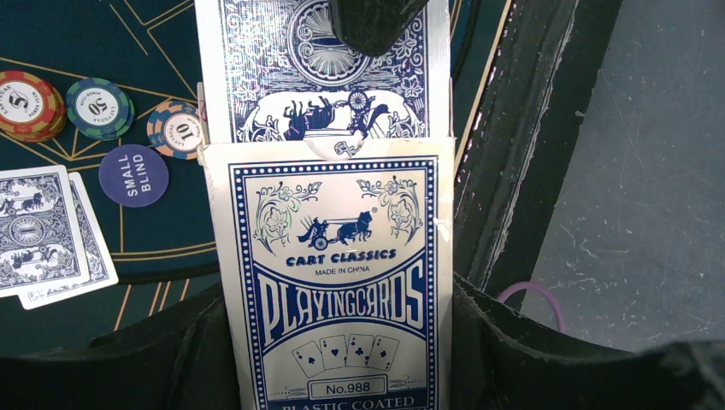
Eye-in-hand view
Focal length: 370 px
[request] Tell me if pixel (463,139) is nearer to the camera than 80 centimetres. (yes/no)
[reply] Yes
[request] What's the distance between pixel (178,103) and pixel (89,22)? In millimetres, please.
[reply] 82
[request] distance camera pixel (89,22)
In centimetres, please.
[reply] 26.1
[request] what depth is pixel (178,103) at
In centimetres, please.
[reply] 27.2
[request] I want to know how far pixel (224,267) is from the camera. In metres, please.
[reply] 0.094
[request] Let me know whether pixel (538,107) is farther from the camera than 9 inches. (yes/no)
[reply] Yes
